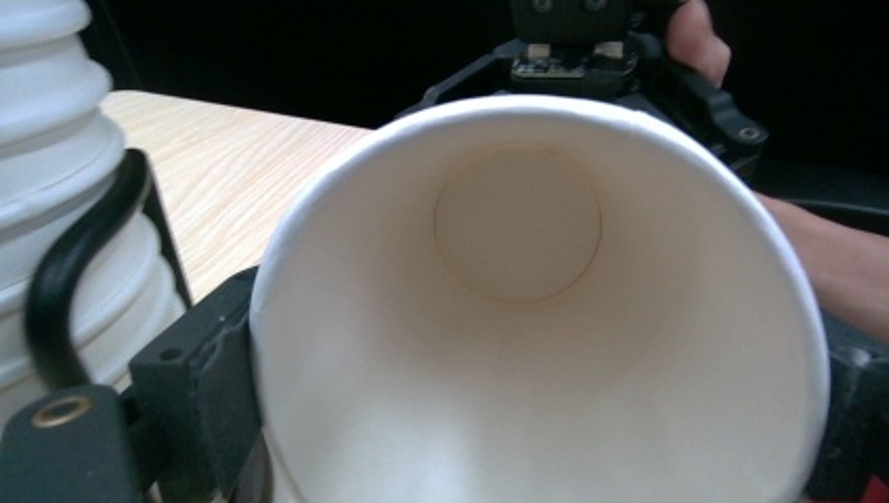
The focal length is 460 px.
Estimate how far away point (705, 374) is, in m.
0.077
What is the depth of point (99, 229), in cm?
8.8
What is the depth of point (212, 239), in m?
0.307
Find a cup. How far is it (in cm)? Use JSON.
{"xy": [535, 321], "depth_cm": 12.3}
